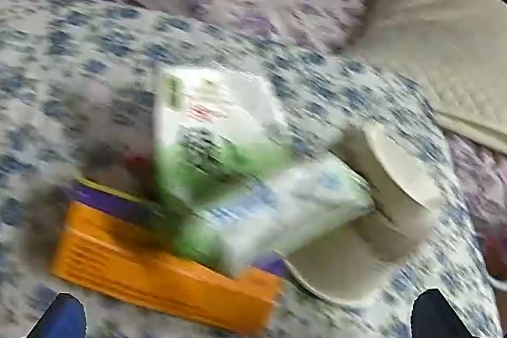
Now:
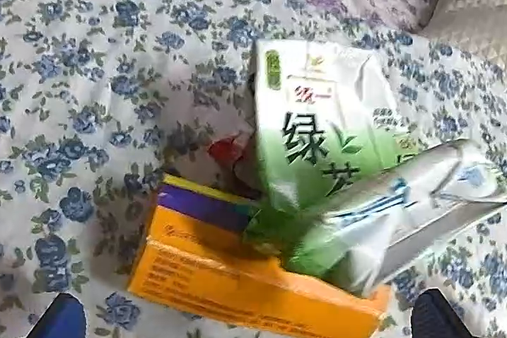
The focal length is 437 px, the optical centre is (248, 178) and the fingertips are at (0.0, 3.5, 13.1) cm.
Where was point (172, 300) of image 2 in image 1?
[90, 285]
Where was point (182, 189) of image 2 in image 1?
[97, 191]
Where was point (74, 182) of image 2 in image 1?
[10, 193]
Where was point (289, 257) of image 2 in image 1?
[182, 249]
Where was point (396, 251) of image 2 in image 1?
[267, 244]
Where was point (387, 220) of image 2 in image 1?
[260, 219]
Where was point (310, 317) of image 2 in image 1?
[209, 302]
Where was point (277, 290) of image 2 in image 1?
[180, 277]
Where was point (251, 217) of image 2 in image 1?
[152, 215]
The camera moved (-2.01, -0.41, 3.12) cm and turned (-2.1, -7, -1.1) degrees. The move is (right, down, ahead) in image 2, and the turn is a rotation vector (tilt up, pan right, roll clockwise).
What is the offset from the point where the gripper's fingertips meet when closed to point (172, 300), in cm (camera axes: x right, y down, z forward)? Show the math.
Same point in image 1: (90, 285)
Lens distortion: too large to triangulate
Depth by eye ≈ 14.1 cm
Right of the camera ≈ -2.6 cm
Down from the camera ≈ 4.1 cm
Offset = (right, down, depth) - fingertips = (-2.6, 4.1, 14.1) - (0.0, 3.5, 13.1) = (-2.6, 0.6, 1.0) cm
Would closing now pinch that exact spot? maybe
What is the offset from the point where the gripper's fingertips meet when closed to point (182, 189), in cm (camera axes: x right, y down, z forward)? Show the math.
Same point in image 1: (97, 191)
Lens distortion: too large to triangulate
Depth by eye ≈ 14.8 cm
Right of the camera = (x - centre x) · depth / focal length = (182 - 248) · 14.8 / 437 = -2.2 cm
Down from the camera = (y - centre y) · depth / focal length = (189 - 178) · 14.8 / 437 = 0.4 cm
Offset = (right, down, depth) - fingertips = (-2.2, 0.4, 14.8) - (0.0, 3.5, 13.1) = (-2.2, -3.1, 1.7) cm
Would closing now pinch that exact spot? no
